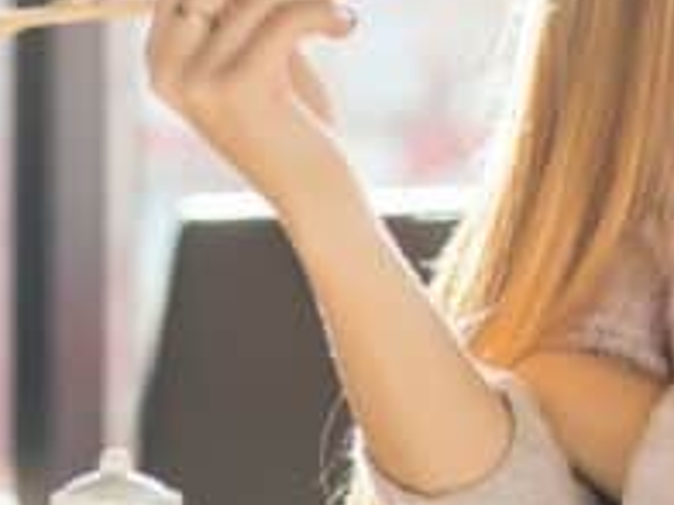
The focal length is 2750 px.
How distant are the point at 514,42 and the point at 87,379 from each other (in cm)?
129

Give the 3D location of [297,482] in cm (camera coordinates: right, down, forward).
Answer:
(-3, 19, 230)

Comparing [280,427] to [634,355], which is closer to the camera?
[634,355]

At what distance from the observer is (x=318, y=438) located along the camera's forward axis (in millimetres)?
2303

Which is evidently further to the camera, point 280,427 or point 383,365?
point 280,427

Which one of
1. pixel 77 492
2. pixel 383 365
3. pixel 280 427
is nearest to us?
pixel 77 492

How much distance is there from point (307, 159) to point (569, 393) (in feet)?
0.97

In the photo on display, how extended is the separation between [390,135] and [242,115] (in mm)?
1484

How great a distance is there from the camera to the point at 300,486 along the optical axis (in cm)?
230

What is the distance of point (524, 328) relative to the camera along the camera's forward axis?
1822 millimetres

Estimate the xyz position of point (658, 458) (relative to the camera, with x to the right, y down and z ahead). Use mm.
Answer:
(185, 118, 1586)

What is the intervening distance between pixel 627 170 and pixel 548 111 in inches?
2.9

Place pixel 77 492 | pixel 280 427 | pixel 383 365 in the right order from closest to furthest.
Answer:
pixel 77 492 → pixel 383 365 → pixel 280 427

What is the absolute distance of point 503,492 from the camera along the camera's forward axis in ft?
5.49

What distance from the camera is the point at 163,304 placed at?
241 centimetres

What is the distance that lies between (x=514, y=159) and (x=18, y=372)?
4.64 ft

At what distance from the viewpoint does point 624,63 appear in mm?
1849

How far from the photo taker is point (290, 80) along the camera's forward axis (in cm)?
163

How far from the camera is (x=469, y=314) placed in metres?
1.87

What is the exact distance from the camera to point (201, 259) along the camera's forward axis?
239cm

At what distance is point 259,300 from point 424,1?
0.68m

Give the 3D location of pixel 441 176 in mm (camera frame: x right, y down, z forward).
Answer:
(114, -82, 2995)
